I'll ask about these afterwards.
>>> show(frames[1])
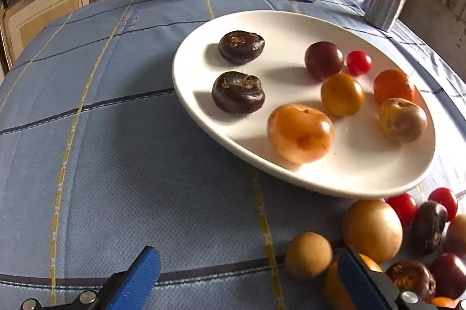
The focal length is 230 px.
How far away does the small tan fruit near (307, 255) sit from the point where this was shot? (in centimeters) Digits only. 12.3
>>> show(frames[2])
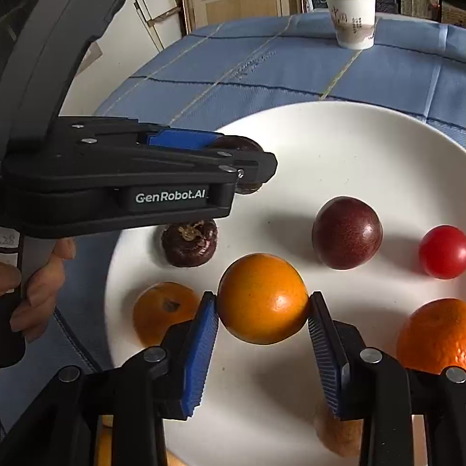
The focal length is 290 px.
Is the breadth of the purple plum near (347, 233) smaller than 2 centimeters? nope
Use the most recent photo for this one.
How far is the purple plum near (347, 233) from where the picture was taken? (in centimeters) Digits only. 14.3
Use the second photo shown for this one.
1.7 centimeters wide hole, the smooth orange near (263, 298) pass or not nope
